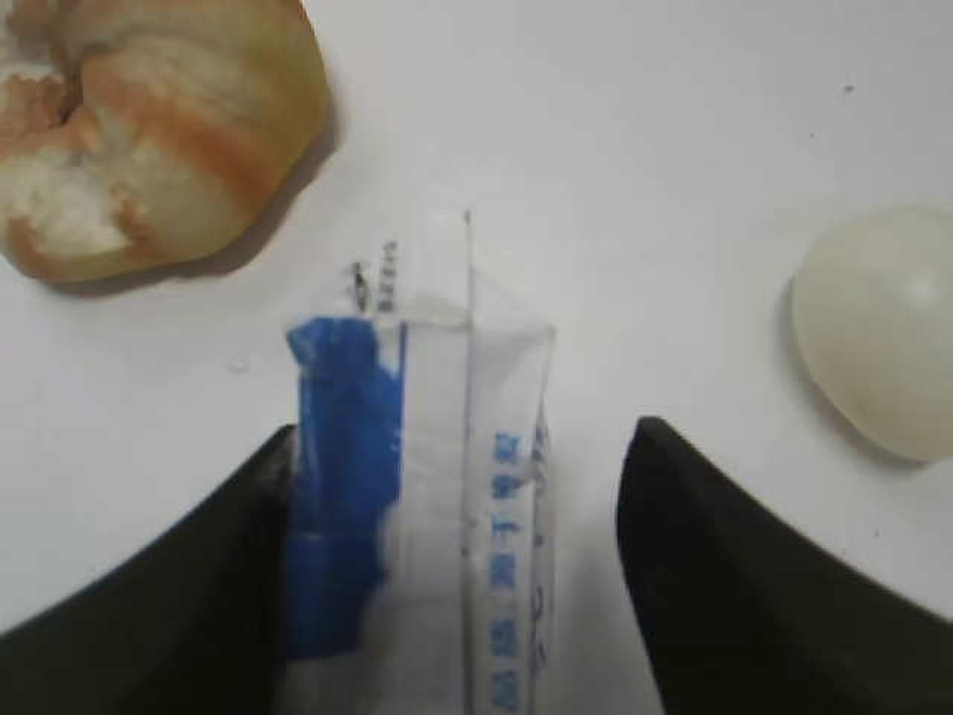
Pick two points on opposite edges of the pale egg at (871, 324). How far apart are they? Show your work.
Actual span ≈ 5.3 cm
Opposite edges: (871, 212), (871, 441)
Span in pixels = 441 - 212 = 229 px
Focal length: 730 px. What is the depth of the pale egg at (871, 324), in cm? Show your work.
Depth = focal length × actual span / span in pixels = 730 × 5.3 / 229 = 16.9 cm
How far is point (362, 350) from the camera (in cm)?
9.0
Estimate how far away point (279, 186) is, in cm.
20.0
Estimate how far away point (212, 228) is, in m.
0.19
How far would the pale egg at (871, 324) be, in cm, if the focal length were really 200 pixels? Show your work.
Depth = focal length × actual span / span in pixels = 200 × 5.3 / 229 = 4.6 cm
